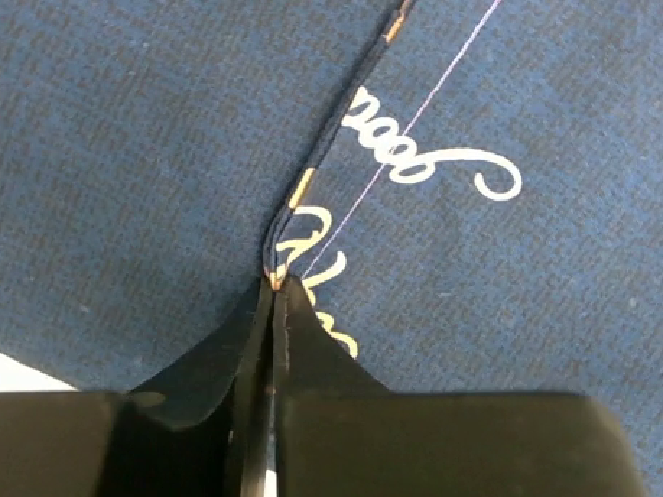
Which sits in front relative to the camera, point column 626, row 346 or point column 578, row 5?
Point column 578, row 5.

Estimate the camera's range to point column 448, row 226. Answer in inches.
Approx. 5.9 inches.

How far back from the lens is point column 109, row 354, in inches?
Approx. 6.2 inches.

